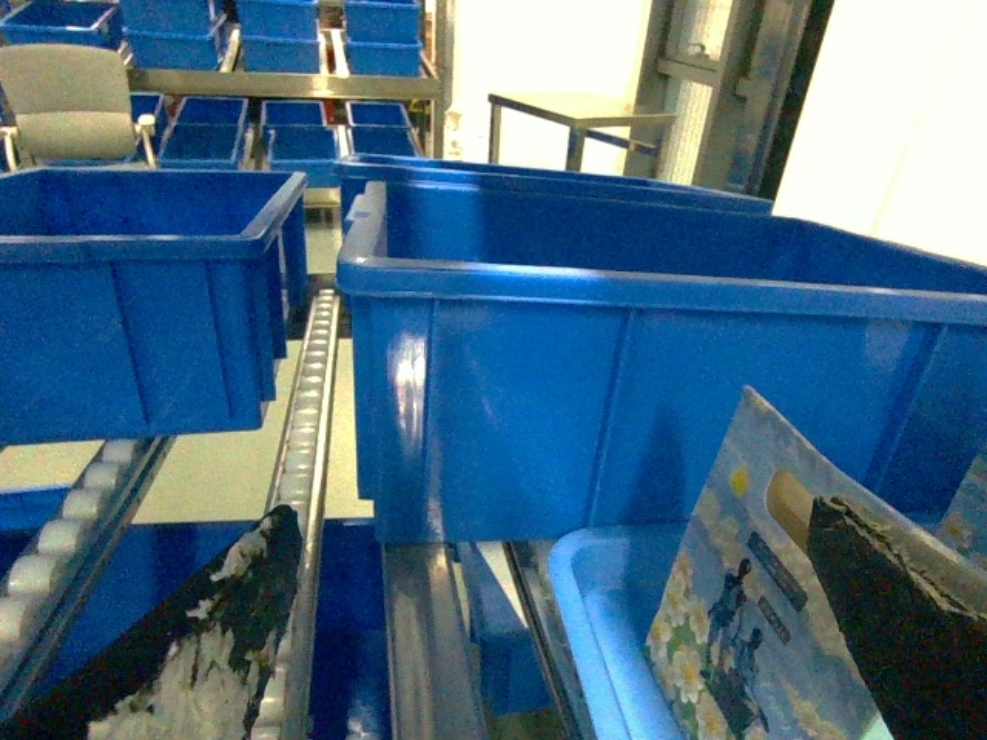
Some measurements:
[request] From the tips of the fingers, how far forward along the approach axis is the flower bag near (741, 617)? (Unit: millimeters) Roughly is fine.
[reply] 86
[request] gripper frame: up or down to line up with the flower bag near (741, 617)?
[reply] down
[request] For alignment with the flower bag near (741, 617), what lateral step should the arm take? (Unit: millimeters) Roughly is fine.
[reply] right: 82
